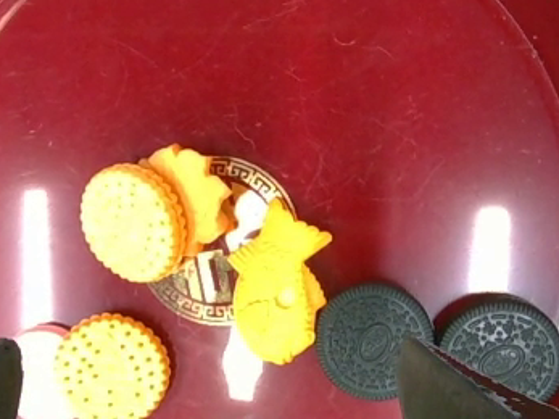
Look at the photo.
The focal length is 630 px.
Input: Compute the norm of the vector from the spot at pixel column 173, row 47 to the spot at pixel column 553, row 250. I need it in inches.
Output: 6.6 in
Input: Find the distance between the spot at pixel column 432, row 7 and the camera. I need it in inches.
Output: The camera is 9.8 in from the spot at pixel column 432, row 7.
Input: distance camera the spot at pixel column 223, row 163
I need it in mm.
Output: Roughly 260 mm from the viewpoint.
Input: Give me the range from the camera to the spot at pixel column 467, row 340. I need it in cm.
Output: It's about 23.6 cm away.
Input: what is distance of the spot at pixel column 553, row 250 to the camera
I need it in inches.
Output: Around 9.7 in.
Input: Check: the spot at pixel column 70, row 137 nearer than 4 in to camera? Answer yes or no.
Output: no
